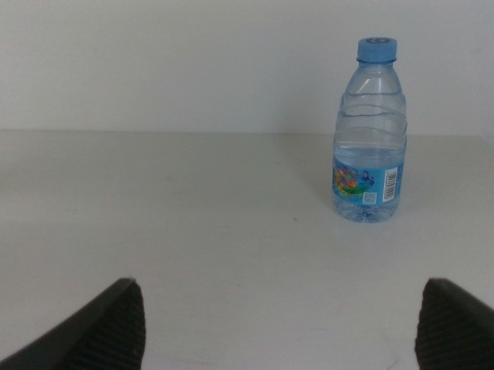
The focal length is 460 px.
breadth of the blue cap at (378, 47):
3.0 centimeters.
